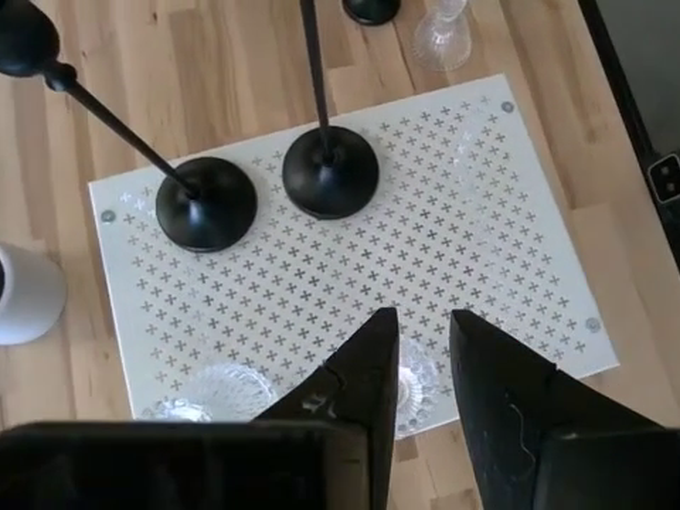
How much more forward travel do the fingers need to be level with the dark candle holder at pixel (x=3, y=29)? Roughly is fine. The dark candle holder at pixel (x=3, y=29) is 5 cm ahead.
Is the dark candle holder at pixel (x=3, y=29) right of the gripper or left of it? That's left.
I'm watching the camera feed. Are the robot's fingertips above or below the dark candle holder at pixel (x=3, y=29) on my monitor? The robot's fingertips appear below the dark candle holder at pixel (x=3, y=29) in the frame.
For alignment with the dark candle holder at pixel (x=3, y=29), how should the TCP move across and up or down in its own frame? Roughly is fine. The alignment correction needed for the dark candle holder at pixel (x=3, y=29) in the gripper frame is 12 cm left and 7 cm up.
